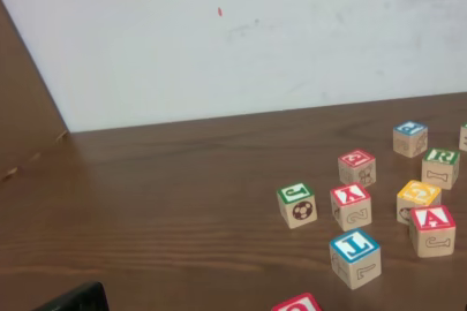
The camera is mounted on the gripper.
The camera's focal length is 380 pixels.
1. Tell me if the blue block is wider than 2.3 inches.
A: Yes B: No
B: No
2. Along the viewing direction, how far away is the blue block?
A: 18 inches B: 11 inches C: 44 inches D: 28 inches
B: 11 inches
